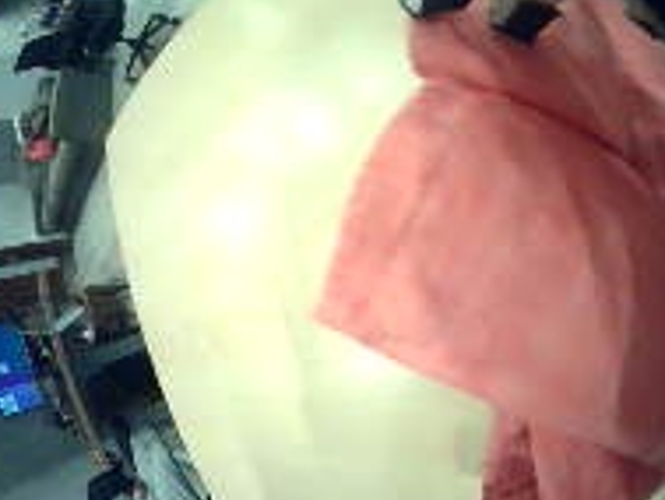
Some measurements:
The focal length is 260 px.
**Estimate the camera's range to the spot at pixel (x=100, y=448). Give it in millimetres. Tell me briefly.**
Around 487 millimeters.

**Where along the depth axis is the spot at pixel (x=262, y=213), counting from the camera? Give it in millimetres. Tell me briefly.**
About 176 millimeters.

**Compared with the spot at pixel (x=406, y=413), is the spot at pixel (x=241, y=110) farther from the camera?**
Yes

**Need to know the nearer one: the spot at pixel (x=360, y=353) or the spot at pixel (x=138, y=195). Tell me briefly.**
Going with the spot at pixel (x=360, y=353).

